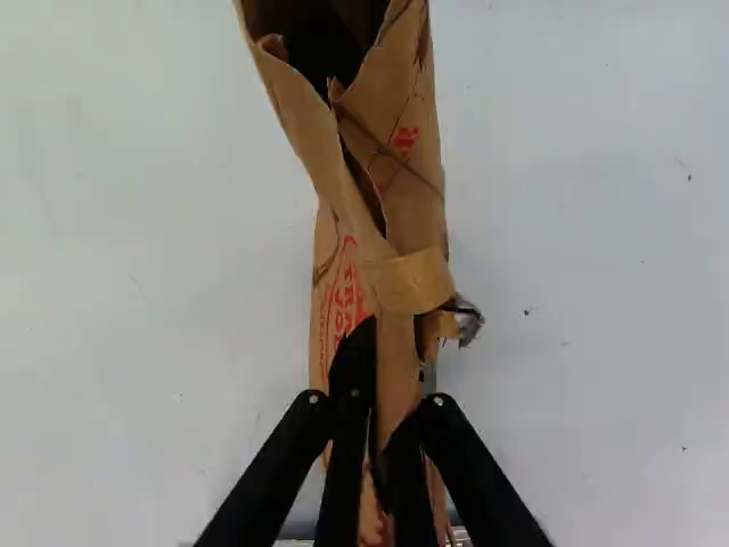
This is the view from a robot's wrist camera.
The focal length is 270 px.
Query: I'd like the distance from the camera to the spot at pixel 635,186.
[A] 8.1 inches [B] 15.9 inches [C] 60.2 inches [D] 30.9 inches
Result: [B]
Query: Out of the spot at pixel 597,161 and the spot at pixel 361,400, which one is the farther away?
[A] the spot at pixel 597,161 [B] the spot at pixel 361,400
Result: [A]
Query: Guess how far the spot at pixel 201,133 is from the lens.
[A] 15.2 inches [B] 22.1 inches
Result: [A]
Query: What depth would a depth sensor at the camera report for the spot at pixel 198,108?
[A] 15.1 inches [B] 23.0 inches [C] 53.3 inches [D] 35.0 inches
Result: [A]
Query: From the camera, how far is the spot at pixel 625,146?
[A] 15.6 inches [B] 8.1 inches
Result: [A]
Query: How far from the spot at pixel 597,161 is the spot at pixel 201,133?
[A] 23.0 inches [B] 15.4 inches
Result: [A]
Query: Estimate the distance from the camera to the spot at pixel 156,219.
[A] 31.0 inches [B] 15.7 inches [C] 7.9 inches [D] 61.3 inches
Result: [B]
